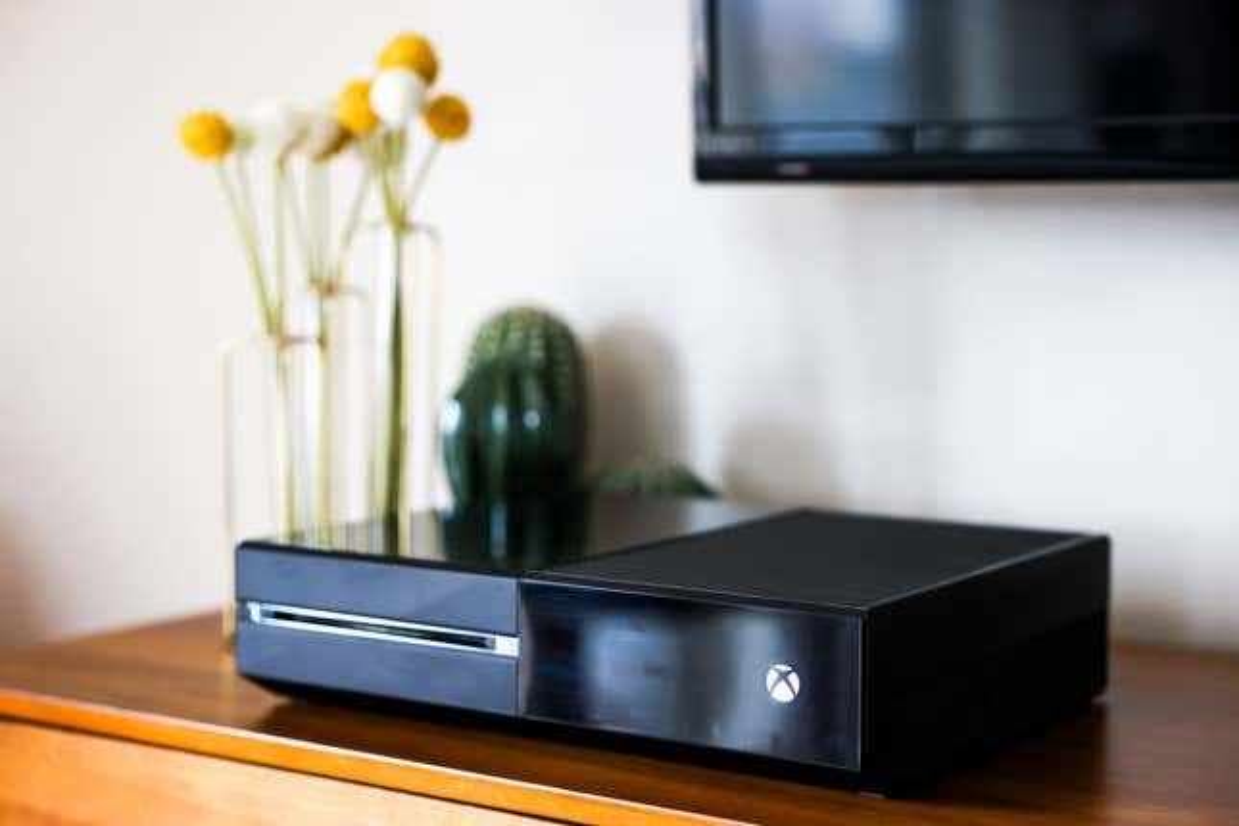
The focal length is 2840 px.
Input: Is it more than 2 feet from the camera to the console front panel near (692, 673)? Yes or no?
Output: Yes.
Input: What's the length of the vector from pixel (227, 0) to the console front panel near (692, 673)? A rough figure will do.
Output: 3 feet.
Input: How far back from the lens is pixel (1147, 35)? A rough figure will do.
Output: 5 feet.
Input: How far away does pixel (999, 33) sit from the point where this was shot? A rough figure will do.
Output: 5 feet.
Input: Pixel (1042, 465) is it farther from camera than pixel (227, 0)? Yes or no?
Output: No.
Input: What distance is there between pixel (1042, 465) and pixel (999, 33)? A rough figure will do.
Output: 1 foot.
